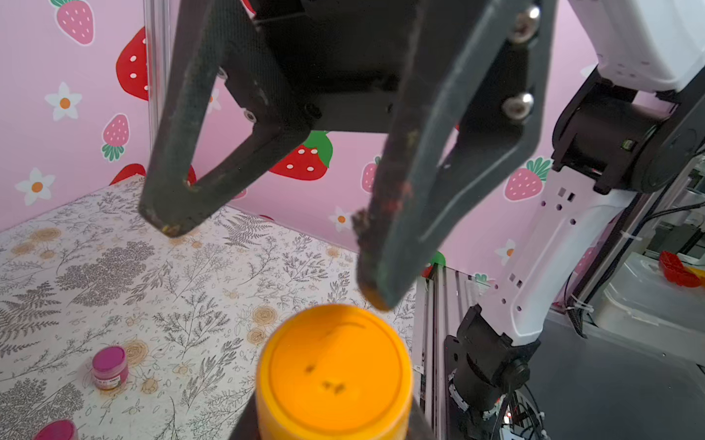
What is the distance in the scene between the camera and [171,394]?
399 mm

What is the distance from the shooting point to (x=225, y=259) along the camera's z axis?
608 millimetres

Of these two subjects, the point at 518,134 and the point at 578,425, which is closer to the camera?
the point at 518,134

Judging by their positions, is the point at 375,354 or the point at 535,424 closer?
the point at 375,354

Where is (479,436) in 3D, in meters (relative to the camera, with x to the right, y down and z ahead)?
(0.161, 0.257, 0.437)

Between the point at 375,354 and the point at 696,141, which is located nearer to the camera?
the point at 375,354

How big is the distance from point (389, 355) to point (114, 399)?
0.446 metres

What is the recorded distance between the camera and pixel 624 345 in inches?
26.51

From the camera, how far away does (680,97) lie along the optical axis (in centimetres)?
25.6

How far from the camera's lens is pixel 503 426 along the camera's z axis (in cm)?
46.7

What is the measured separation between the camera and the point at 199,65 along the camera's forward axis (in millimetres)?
89

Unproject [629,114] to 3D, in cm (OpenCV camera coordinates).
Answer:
(23.3, -8.4, 27.8)

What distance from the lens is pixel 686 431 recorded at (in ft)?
1.766

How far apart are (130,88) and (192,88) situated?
0.754 m

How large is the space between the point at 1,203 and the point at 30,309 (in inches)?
8.33

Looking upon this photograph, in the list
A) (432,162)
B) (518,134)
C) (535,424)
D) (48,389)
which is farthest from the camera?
(535,424)

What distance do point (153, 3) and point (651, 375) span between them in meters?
1.151

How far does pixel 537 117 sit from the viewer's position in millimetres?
86

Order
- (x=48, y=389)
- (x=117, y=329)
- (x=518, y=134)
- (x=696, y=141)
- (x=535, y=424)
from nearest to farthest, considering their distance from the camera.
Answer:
(x=518, y=134) → (x=696, y=141) → (x=48, y=389) → (x=117, y=329) → (x=535, y=424)

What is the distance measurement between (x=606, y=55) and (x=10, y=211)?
2.706ft

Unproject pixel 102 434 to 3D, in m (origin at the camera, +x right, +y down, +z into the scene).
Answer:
(-0.260, 0.209, 0.350)

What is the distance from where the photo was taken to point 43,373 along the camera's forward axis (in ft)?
1.255

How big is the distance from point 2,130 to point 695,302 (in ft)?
3.945
